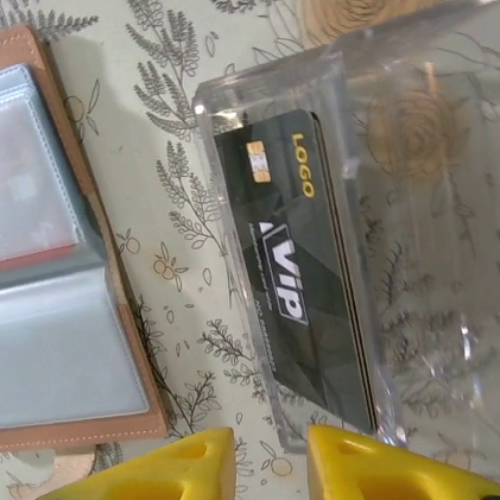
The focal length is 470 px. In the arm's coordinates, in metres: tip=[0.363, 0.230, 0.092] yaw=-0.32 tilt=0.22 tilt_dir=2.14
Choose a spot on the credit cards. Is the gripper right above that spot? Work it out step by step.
Credit cards: at (298, 260)
Spot straight below the gripper: (296, 342)
Offset right in the picture ≈ 0.001 m
Offset up in the picture ≈ 0.027 m
Picture right, in the arm's axes = (cos(yaw), sin(yaw)) = (cos(-0.32), sin(-0.32)) = (0.949, -0.315)
Picture up, in the arm's axes = (-sin(yaw), cos(yaw)) = (0.315, 0.949)
Move = offset right × picture right + offset up × picture up = 0.001 × (0.949, -0.315) + 0.027 × (0.315, 0.949) = (0.009, 0.025) m
Goal = tip + move = (0.363, 0.230) + (0.009, 0.025) = (0.372, 0.255) m
Distance to move = √(0.009² + 0.025²) = 0.027 m
Lined up (within 0.02 m)? 0.027 ≥ 0.02, so no
